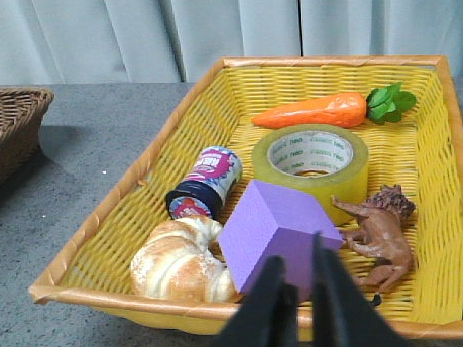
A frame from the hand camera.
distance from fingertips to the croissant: 25.5 cm
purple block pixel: (274,233)
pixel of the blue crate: not in view
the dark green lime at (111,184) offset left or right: not in this picture
